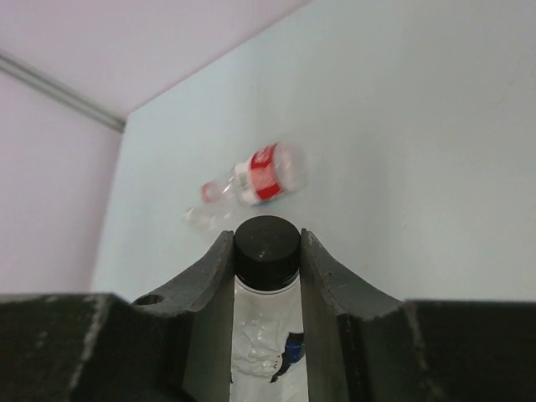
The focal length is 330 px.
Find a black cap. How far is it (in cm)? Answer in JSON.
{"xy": [266, 240], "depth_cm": 13.2}
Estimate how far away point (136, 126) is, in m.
0.785
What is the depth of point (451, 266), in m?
0.296
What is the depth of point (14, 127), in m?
0.661
